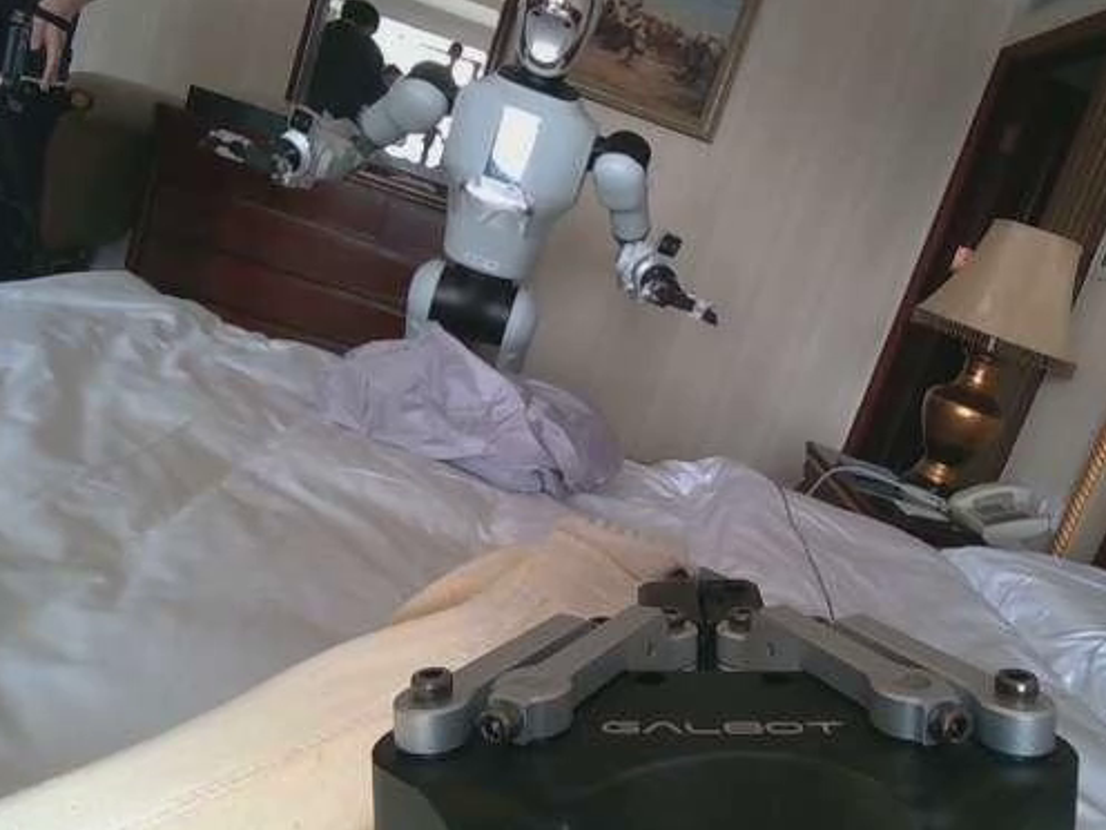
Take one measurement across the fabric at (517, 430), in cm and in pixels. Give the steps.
Physical size ≈ 43.6 cm
Edges: (349, 357), (614, 473)
Size in pixels = sqrt((614 - 349)^2 + (473 - 357)^2) = 289 px
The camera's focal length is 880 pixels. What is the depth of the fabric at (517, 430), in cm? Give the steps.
Depth = focal length * physical size / size in pixels = 880 * 43.6 / 289 = 132.8 cm
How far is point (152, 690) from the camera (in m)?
0.580
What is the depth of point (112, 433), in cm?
92.7
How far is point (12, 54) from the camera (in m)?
1.787
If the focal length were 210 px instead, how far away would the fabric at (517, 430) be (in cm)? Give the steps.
Depth = focal length * physical size / size in pixels = 210 * 43.6 / 289 = 31.7 cm
